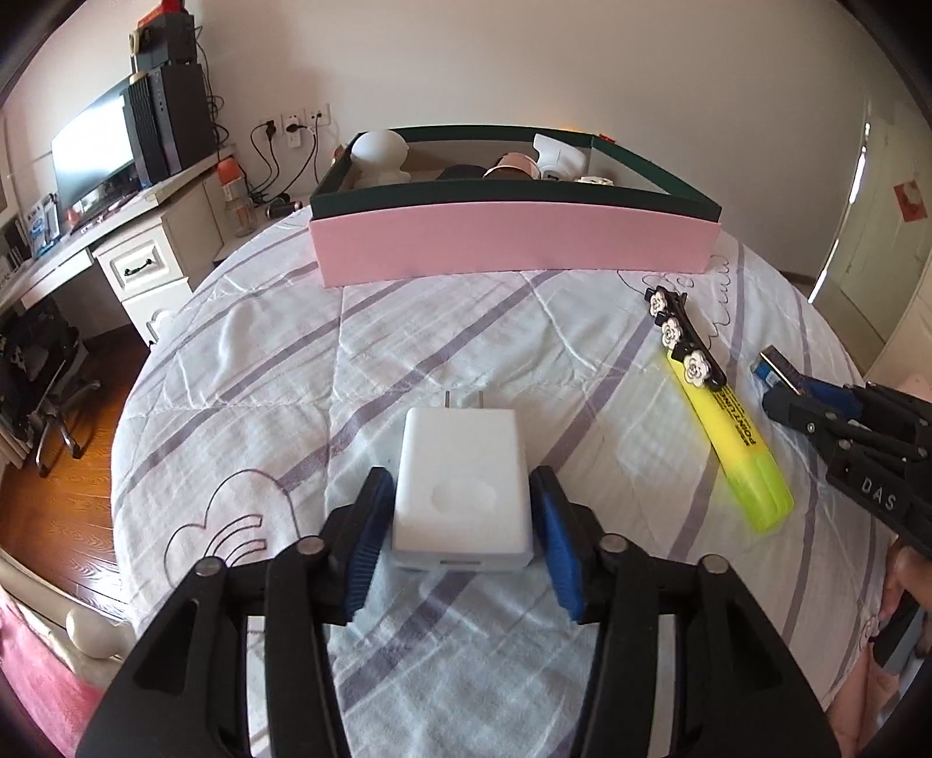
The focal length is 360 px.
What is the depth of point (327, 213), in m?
0.172
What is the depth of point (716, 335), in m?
0.175
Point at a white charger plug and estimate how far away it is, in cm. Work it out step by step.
Pixel: (461, 484)
Endpoints: (397, 480), (529, 484)
Size in the image = sqrt((529 - 397)^2 + (484 - 480)^2) = 132 px
Physical size: about 3.9 cm
Distance from the camera = focal length * physical size / size in the image = 360 * 3.9 / 132 = 10.6 cm
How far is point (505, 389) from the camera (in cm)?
14.8
